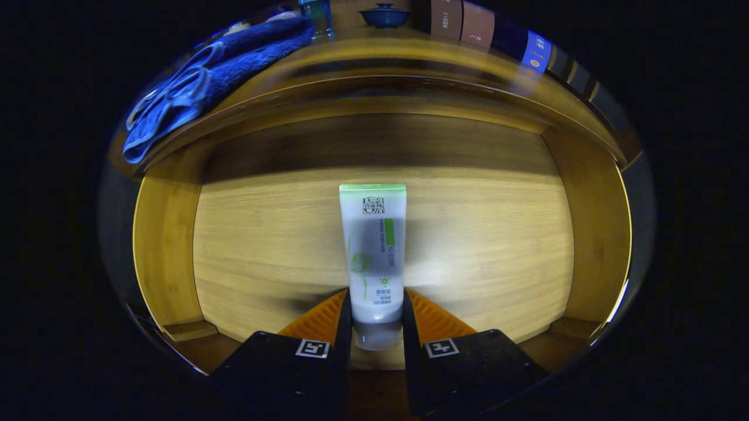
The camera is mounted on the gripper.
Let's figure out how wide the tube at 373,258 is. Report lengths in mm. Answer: approx. 35 mm
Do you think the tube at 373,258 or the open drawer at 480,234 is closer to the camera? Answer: the tube
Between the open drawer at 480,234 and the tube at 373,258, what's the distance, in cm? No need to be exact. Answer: approx. 10 cm
